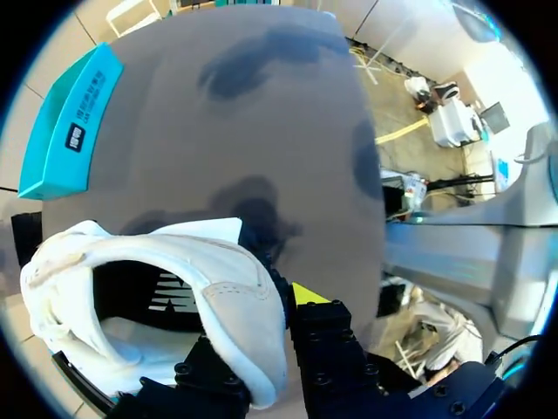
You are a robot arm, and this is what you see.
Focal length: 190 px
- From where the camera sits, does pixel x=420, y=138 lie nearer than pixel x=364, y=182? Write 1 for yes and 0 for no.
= 0
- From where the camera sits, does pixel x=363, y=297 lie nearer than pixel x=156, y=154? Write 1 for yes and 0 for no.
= 0
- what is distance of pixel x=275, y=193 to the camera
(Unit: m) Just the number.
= 0.297
